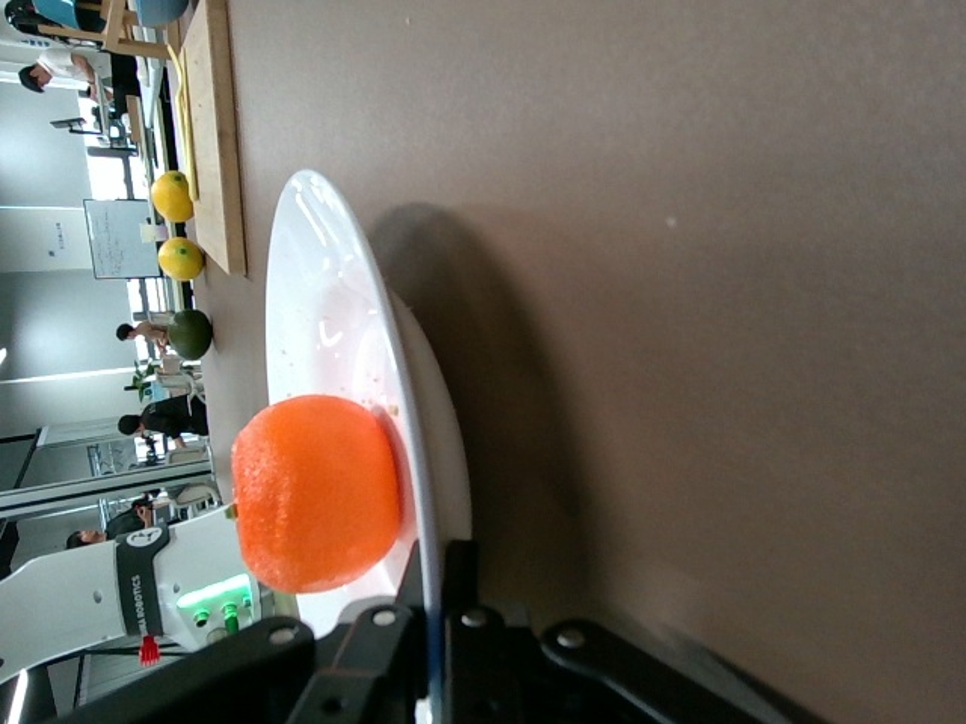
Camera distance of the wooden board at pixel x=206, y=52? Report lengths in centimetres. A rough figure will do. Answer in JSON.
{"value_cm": 51}
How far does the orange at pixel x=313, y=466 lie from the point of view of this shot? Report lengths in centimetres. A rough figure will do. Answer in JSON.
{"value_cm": 19}
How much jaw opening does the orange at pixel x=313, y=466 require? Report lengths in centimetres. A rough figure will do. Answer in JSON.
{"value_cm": 5}
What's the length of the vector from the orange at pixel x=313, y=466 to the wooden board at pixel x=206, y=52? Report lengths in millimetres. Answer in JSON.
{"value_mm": 485}
